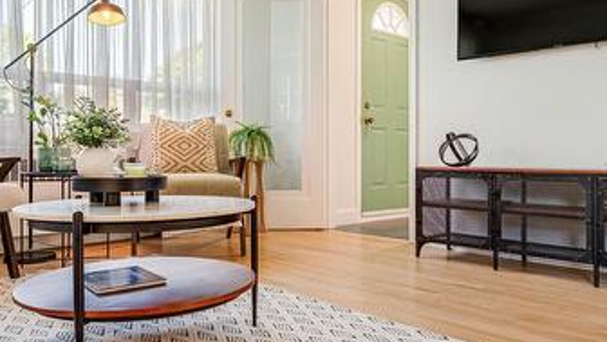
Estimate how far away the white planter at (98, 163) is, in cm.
213.1
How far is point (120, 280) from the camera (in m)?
1.824
